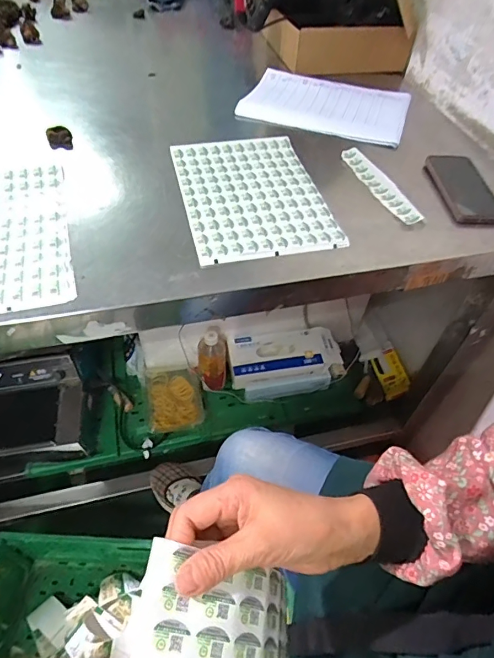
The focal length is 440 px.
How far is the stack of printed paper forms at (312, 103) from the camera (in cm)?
84.1
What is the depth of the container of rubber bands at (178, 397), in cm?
106.6
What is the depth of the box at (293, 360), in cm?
109.0
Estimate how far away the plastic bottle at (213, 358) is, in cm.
104.9
